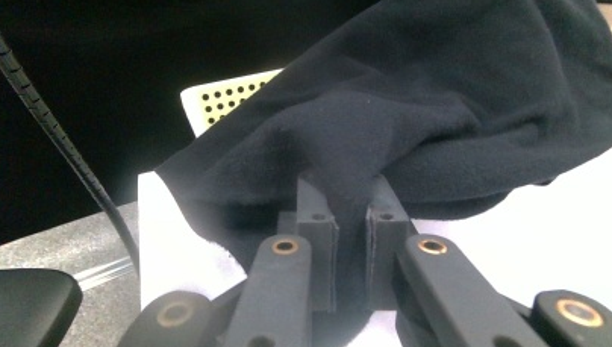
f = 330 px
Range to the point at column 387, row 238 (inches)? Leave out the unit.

3.1

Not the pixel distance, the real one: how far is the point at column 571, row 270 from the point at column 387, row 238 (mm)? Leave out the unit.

250

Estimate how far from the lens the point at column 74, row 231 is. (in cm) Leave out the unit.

140.4

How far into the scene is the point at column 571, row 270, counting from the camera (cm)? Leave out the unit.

24.3

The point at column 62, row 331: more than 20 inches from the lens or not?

no

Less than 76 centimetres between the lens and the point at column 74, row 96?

no

